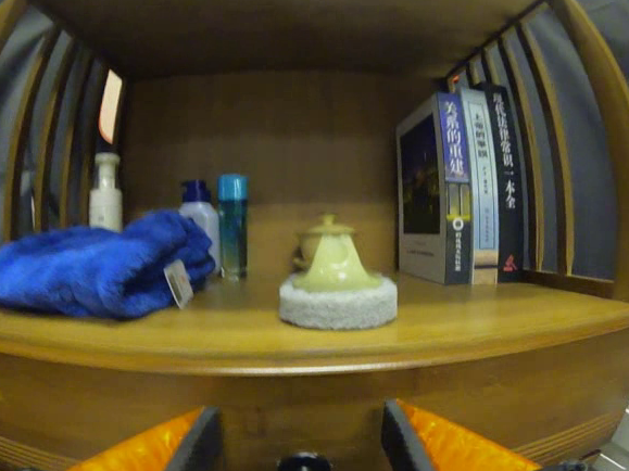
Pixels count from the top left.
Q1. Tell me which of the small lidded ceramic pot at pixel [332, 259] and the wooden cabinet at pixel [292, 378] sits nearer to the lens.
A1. wooden cabinet

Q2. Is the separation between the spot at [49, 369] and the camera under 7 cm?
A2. nope

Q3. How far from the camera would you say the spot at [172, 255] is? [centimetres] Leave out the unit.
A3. 28.3

